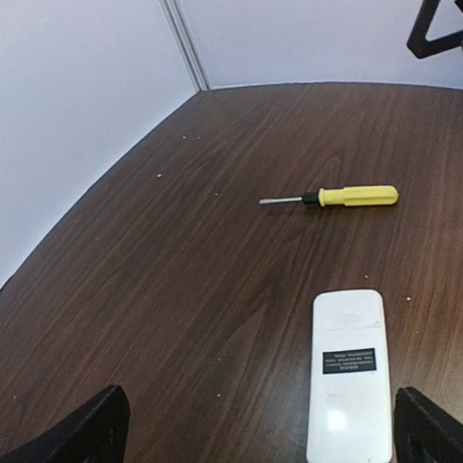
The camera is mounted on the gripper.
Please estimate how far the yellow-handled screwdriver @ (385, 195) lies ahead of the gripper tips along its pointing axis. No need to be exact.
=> 24 centimeters.
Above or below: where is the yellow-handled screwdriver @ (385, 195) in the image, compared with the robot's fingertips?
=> Above.
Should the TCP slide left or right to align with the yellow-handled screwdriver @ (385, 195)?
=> Right.
